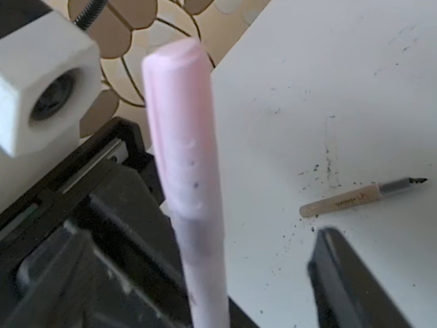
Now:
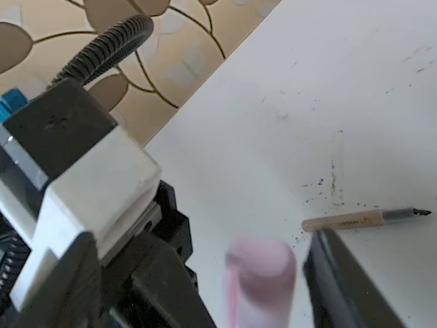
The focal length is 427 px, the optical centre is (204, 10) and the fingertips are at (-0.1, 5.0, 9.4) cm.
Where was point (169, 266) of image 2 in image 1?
[129, 185]
